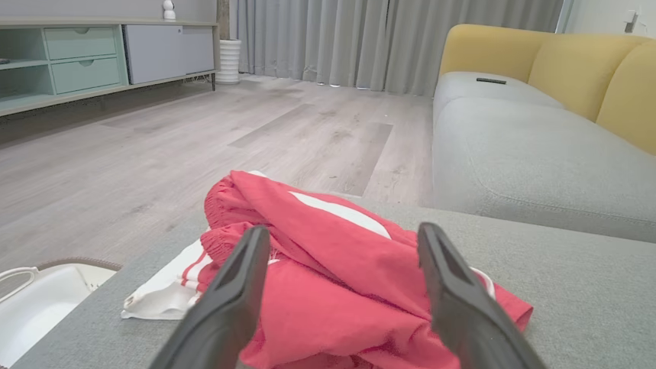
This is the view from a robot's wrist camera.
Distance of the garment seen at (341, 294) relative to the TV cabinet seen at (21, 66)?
roughly 1.99 m
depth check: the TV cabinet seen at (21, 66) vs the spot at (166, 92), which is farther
the spot at (166, 92)
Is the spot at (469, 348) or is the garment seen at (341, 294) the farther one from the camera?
the garment seen at (341, 294)
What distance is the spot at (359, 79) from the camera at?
roughly 3.87 m
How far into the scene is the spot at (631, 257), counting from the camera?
roughly 0.40 m
